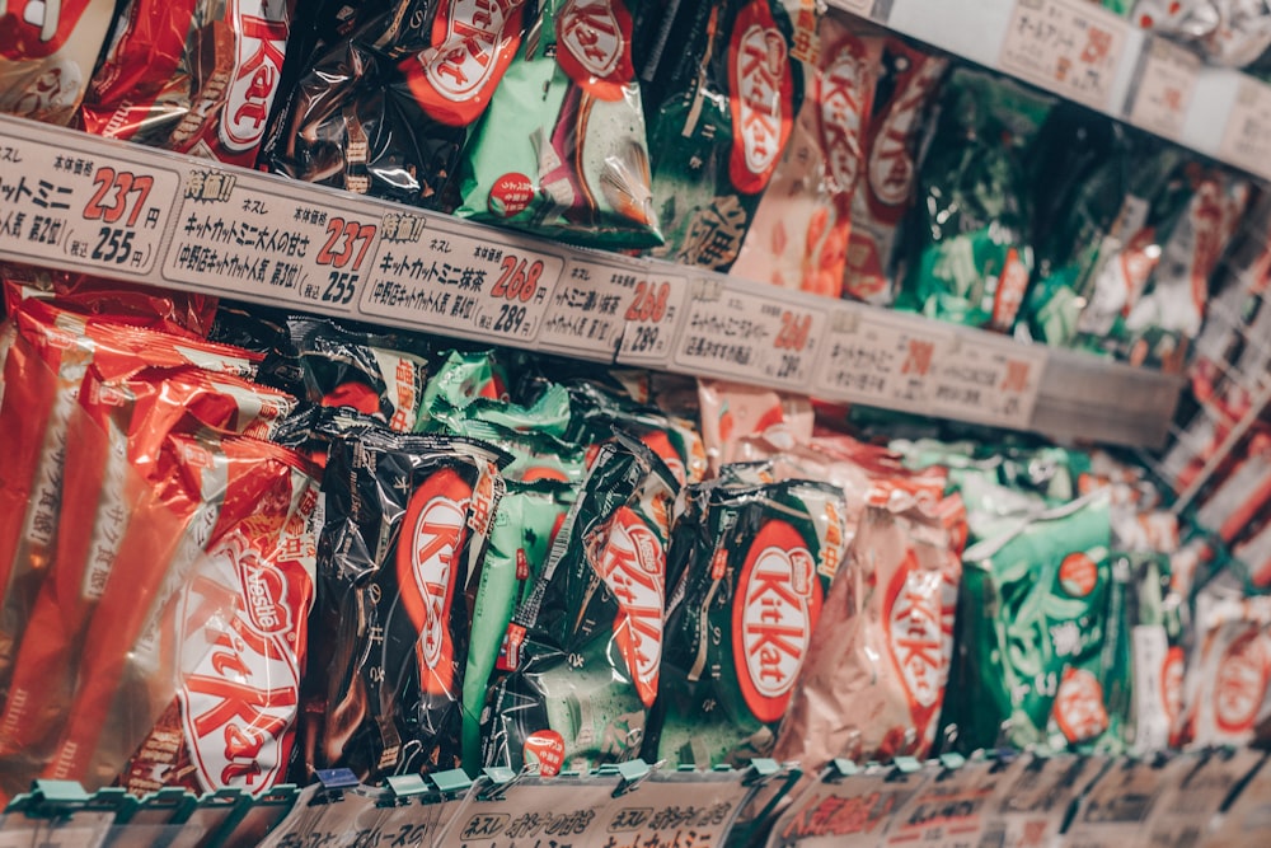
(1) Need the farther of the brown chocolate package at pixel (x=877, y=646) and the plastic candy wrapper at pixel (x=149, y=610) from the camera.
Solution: brown chocolate package
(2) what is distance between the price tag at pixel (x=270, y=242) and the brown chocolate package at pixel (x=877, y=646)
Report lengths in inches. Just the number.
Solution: 20.6
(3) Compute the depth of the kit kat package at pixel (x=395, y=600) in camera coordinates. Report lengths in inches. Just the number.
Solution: 46.6
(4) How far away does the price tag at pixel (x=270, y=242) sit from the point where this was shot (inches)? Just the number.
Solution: 47.8
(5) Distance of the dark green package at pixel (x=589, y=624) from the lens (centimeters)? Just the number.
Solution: 126.3
